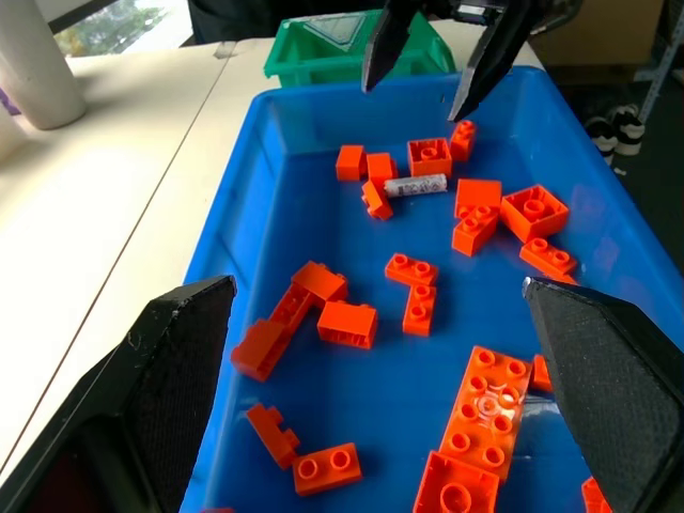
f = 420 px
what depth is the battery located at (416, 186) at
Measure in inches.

11.7 in

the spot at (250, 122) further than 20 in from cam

Nope

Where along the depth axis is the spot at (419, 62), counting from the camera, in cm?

31.6 cm

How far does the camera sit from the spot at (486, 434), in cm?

18.3 cm

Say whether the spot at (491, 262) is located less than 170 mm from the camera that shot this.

Nope

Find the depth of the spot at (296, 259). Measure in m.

0.273 m

